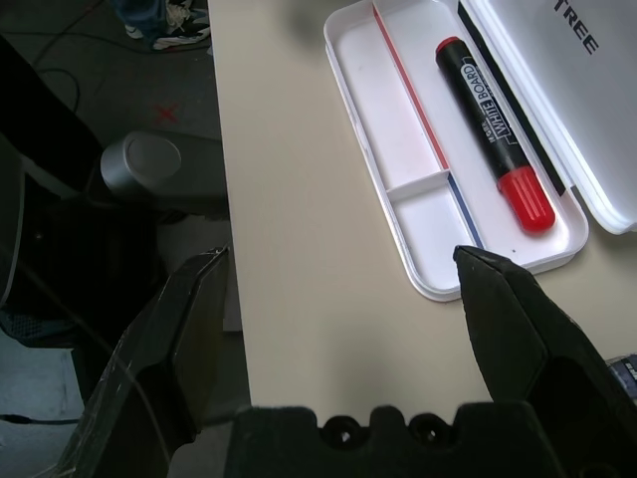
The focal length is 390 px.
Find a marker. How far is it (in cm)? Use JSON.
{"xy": [519, 184], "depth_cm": 19.6}
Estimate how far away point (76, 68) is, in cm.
142.2
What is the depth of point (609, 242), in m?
0.193
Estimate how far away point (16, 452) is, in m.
1.107
